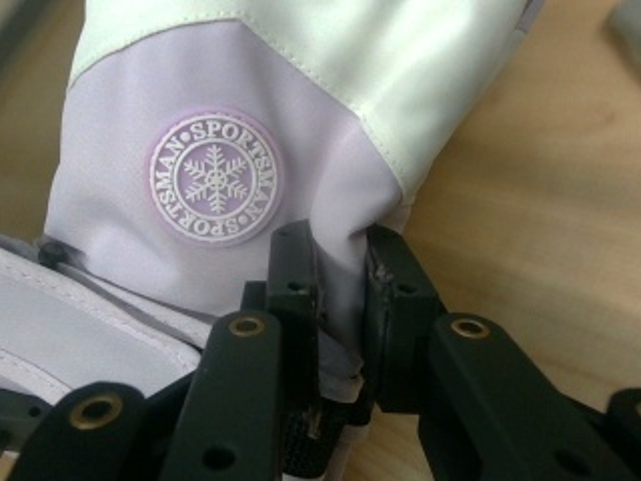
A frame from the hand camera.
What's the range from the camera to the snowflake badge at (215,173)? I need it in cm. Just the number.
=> 9.1
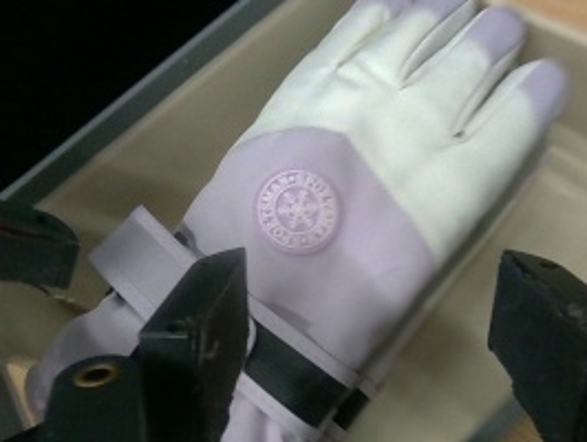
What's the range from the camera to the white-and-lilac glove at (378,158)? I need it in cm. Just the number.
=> 17.2
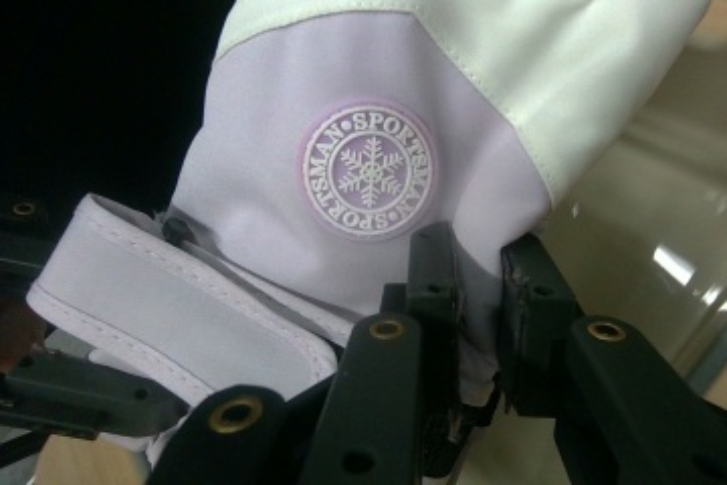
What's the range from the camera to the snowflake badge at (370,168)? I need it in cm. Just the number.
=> 9.0
